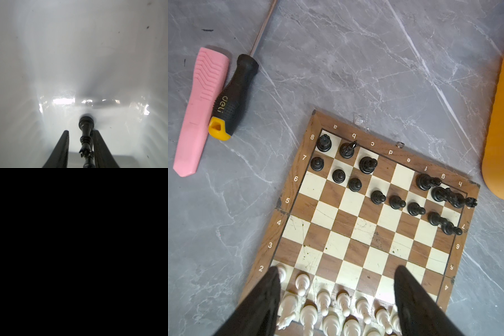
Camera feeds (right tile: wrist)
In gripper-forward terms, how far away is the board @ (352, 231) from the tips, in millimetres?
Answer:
around 113 millimetres
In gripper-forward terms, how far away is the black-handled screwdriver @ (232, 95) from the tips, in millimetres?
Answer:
around 167 millimetres
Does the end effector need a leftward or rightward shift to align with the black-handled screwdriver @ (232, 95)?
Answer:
left
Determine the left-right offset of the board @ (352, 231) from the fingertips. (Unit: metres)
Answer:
right 0.019 metres
